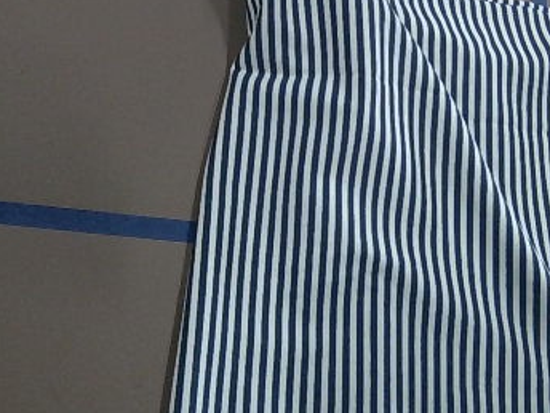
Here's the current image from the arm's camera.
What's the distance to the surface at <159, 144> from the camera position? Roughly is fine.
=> 34 centimeters
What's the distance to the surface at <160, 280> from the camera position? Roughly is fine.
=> 33 centimeters
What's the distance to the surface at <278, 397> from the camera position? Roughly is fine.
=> 32 centimeters
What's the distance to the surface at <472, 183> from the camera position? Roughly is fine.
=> 36 centimeters
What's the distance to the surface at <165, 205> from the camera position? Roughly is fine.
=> 34 centimeters
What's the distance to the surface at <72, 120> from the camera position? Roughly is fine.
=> 34 centimeters
